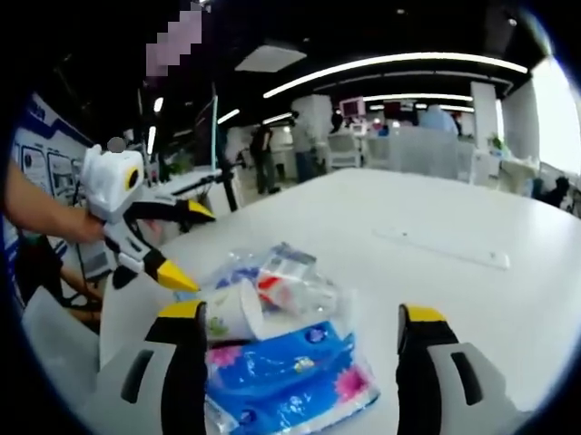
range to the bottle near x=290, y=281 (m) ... 0.205
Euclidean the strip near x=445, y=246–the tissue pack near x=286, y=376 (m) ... 0.331
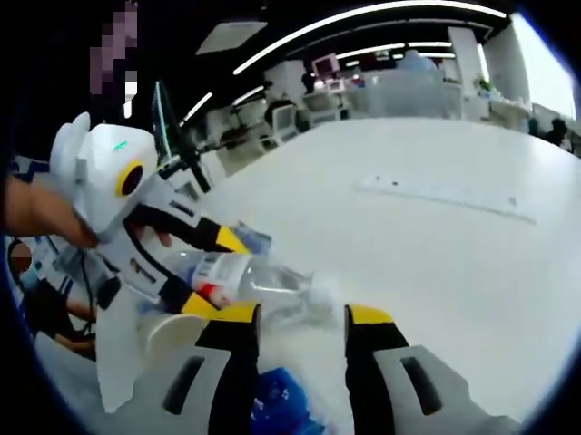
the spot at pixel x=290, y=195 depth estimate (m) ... 0.335
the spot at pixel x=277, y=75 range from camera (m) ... 4.054
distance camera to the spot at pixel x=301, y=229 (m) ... 0.249
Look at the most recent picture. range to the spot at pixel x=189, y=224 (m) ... 0.152
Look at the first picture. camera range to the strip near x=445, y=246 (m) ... 0.278
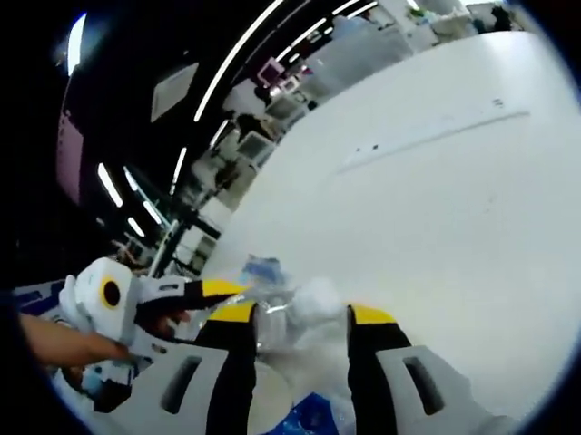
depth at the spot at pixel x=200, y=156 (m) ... 4.488
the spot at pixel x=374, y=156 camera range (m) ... 0.230
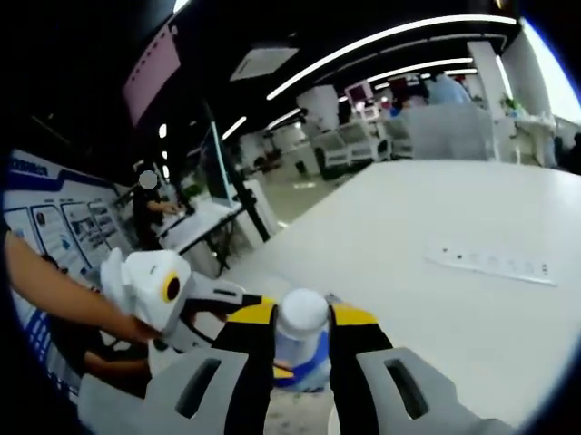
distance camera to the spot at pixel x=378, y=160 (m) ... 2.239
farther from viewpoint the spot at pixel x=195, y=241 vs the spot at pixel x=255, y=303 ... spot at pixel x=195, y=241
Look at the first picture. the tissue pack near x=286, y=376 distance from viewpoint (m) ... 0.120
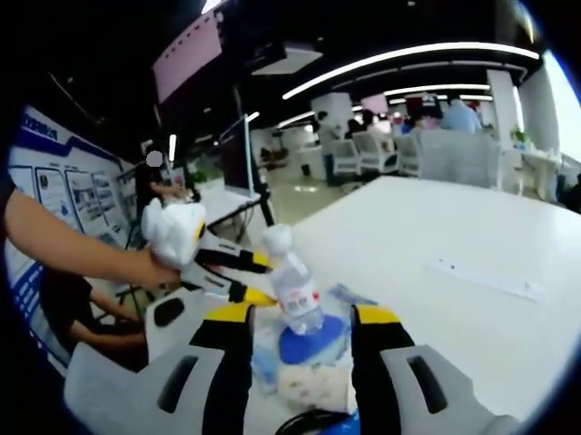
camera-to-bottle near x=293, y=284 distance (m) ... 0.212
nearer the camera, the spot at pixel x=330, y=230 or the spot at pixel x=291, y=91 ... spot at pixel x=330, y=230
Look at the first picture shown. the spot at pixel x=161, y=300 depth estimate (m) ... 0.255
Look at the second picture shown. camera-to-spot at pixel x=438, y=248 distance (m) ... 0.152
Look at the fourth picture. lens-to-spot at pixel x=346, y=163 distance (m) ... 2.611
